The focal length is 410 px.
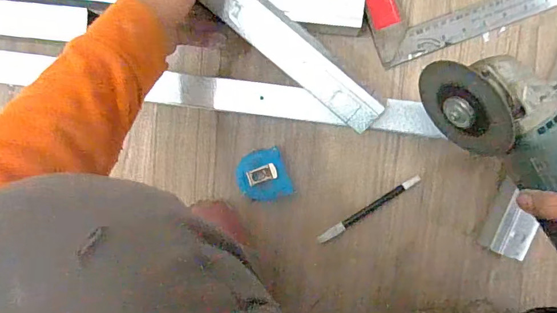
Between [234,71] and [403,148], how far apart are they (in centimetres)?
22.4

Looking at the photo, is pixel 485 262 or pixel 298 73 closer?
pixel 298 73

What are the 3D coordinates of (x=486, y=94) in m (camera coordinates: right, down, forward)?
(0.165, -0.049, 0.326)

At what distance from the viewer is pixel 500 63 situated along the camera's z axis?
332 mm

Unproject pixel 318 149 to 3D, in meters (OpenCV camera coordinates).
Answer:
(0.049, -0.009, 0.502)

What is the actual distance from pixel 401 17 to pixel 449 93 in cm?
18.0

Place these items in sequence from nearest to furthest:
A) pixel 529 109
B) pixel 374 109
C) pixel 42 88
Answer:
pixel 42 88, pixel 529 109, pixel 374 109

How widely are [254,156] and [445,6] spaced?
0.28 metres

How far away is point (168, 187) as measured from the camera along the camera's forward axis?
50.8 centimetres

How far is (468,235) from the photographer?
50.3 cm

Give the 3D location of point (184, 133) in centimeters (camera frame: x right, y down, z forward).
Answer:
(-11.5, -2.8, 50.5)

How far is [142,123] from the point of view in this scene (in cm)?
50.5

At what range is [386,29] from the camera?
0.48m

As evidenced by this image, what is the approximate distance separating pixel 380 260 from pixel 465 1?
326 millimetres

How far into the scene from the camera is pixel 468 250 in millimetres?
505

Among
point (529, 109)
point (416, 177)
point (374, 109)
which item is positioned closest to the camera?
point (529, 109)

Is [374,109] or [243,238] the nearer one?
[374,109]

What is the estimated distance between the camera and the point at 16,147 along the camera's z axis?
254 millimetres

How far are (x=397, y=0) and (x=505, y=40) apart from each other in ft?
0.44

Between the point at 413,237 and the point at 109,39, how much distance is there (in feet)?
1.31

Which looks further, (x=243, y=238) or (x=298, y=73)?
(x=243, y=238)

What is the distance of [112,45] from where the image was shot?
310mm

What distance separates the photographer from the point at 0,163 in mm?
246
